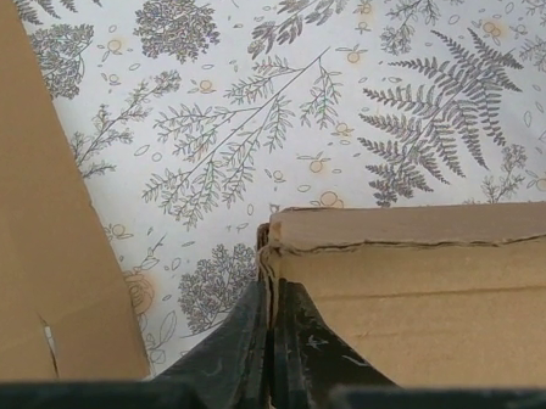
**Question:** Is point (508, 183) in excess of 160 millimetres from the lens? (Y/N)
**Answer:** Y

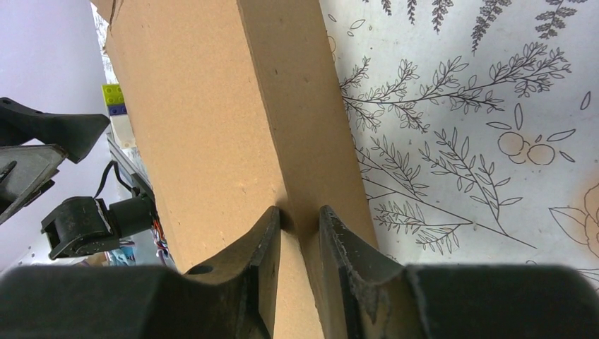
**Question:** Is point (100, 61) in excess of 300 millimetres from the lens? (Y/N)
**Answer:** Y

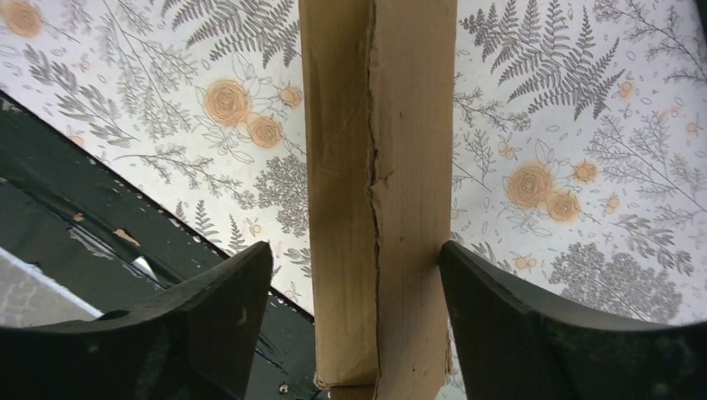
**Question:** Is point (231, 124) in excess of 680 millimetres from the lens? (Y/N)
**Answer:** N

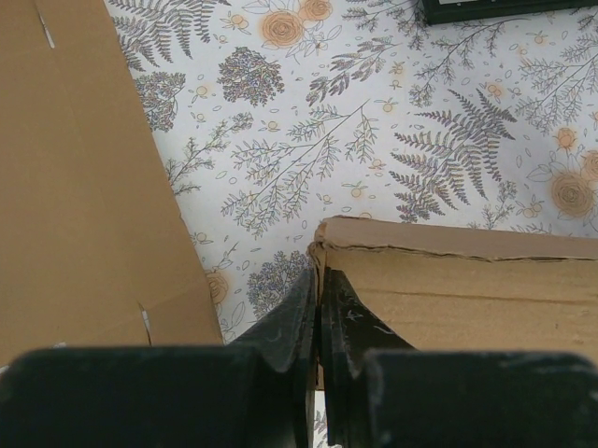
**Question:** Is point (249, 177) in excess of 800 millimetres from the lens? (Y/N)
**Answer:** N

